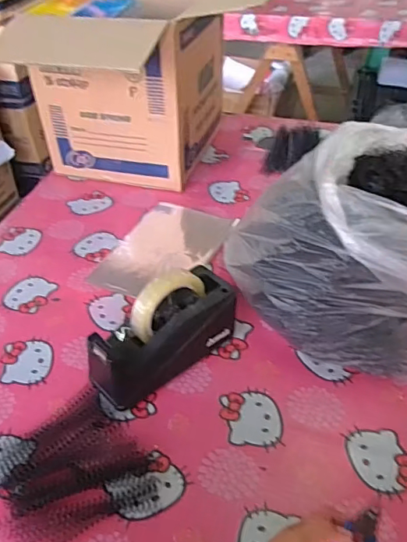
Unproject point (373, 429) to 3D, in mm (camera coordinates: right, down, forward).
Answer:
(207, 197, 586)

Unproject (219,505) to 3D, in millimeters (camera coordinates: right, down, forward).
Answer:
(17, 259, 506)

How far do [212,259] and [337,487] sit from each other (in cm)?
43.6

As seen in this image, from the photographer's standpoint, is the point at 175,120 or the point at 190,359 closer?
the point at 190,359

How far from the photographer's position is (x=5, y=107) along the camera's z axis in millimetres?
2448

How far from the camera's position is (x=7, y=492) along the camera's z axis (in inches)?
19.93

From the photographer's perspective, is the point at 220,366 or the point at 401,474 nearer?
the point at 401,474

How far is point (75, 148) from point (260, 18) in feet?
4.520

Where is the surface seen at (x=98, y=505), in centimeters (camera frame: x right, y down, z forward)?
(-11.6, 25.9, 50.3)

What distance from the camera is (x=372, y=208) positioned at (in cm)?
61.1

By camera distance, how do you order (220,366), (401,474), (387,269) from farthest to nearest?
(220,366), (387,269), (401,474)

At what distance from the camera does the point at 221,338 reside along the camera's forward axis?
0.672 metres

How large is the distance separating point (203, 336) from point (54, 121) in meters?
0.603

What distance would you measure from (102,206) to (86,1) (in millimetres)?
409

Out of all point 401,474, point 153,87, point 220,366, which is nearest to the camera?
point 401,474

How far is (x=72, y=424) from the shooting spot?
1.904 ft

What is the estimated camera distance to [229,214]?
96.6 centimetres

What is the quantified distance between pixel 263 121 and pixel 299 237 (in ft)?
2.384

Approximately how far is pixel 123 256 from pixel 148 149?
0.242 metres

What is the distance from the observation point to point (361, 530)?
0.437 metres

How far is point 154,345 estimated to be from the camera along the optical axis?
0.601 metres

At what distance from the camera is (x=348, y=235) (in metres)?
0.585

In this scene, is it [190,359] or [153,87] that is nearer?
[190,359]
